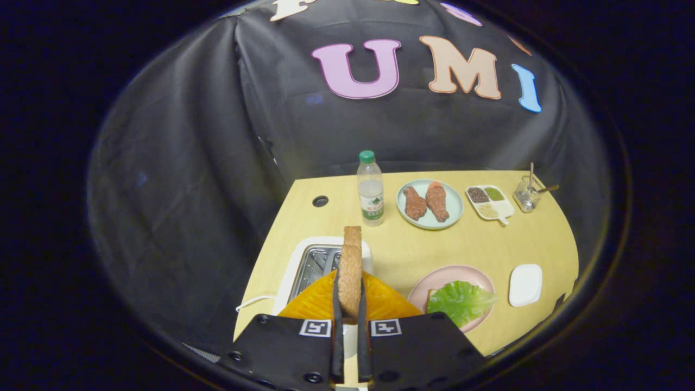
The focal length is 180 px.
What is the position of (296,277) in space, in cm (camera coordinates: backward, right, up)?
(-23.0, -8.3, -12.6)

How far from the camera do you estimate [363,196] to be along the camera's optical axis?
0.431 meters

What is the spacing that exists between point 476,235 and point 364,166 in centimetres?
37.6

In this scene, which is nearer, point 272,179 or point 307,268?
point 307,268

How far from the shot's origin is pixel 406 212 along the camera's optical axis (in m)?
0.503

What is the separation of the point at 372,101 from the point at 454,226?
1.955ft

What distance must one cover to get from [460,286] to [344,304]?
1.097 ft

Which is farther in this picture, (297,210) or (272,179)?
(272,179)

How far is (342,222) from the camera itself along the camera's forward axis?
0.537 meters

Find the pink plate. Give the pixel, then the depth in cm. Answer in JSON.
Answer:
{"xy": [451, 274], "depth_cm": 32.7}

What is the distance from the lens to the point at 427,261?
386 mm

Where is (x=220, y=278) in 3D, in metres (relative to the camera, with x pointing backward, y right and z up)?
(-0.529, -0.562, -0.374)

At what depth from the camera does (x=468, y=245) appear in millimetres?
391

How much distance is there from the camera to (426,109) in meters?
0.582

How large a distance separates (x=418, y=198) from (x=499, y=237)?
300 millimetres

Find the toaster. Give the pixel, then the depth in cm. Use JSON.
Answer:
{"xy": [318, 261], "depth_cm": 28.5}

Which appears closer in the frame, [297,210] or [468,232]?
[468,232]

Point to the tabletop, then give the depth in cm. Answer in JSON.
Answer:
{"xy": [407, 250], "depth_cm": 42.5}

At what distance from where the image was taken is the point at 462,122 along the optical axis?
1.922 ft

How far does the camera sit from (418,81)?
0.491 m
